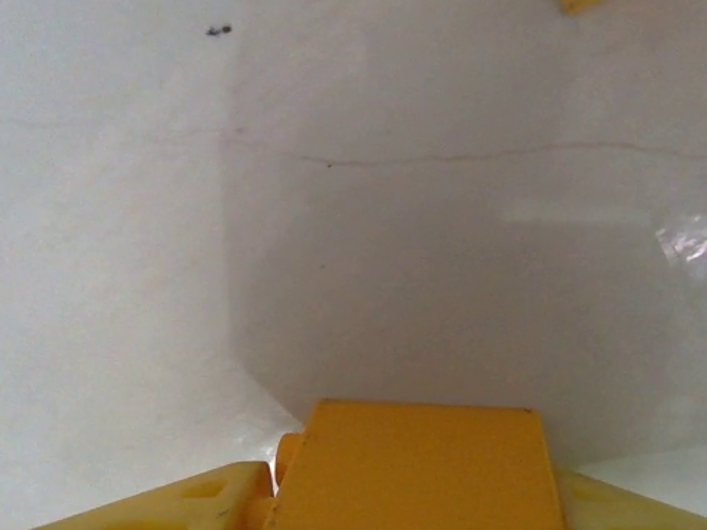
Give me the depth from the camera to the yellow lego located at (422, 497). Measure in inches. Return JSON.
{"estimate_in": 2.9}
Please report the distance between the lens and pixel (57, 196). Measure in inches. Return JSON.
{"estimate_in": 3.7}
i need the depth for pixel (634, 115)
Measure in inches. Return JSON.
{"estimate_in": 2.9}
